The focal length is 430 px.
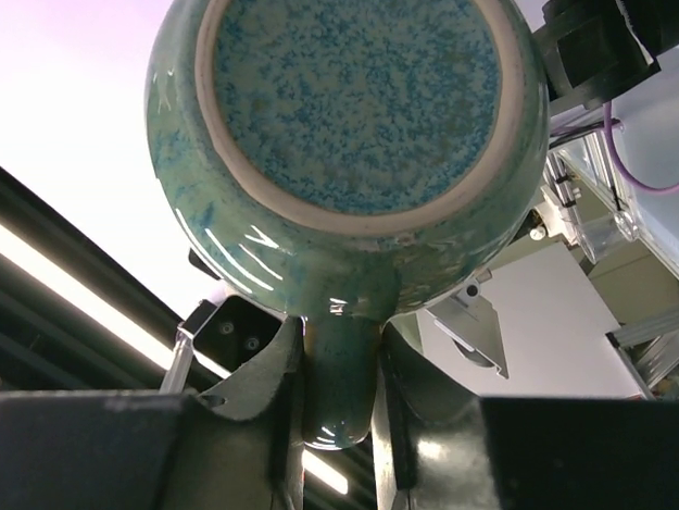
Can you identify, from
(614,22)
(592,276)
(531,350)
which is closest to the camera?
(614,22)

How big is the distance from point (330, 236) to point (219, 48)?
4.5 cm

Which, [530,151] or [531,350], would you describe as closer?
[530,151]

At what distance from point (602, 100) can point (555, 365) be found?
207.6 centimetres

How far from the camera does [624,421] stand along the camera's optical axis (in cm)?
3.2

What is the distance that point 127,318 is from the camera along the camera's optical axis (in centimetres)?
206.0

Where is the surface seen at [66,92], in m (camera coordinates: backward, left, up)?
(-0.658, 0.421, 0.250)

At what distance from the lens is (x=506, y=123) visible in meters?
0.089

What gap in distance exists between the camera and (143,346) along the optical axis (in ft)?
6.769

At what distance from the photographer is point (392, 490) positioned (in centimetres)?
6.6

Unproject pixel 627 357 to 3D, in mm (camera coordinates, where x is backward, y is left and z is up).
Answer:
(-1966, -1364, -484)

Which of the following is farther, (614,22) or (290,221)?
(614,22)

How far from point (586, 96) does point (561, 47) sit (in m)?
0.043

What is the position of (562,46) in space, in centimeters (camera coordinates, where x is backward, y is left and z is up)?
(-31.1, -16.5, 15.5)

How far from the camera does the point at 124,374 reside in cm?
197.2

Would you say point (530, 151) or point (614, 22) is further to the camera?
point (614, 22)

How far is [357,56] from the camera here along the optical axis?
90mm

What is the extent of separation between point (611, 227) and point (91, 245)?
2.112m

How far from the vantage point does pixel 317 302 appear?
0.091 metres

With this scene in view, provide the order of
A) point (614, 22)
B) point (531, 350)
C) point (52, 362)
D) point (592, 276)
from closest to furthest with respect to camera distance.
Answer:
point (614, 22) < point (52, 362) < point (531, 350) < point (592, 276)

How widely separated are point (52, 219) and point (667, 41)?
2.244 metres

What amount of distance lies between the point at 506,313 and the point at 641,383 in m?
0.675

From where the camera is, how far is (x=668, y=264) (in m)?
0.729
